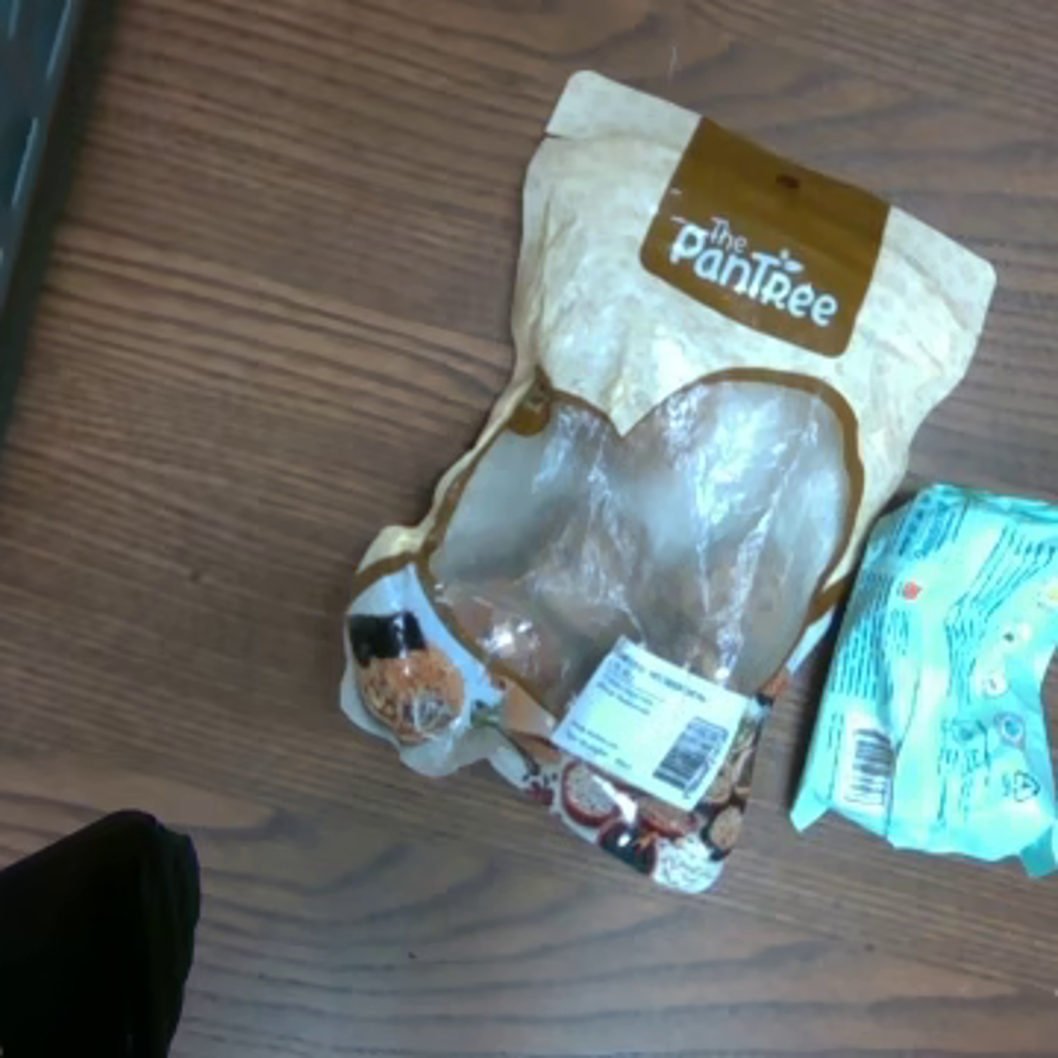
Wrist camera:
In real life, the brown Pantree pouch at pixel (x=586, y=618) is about 21.0 centimetres long.
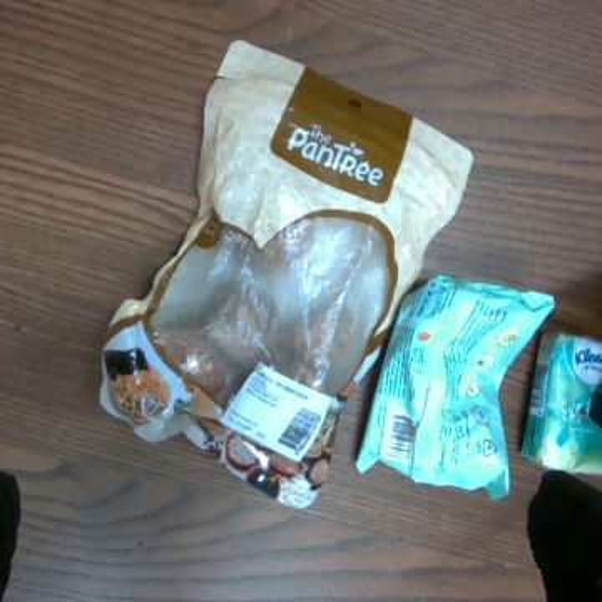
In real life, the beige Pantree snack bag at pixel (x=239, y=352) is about 21.1 centimetres long.
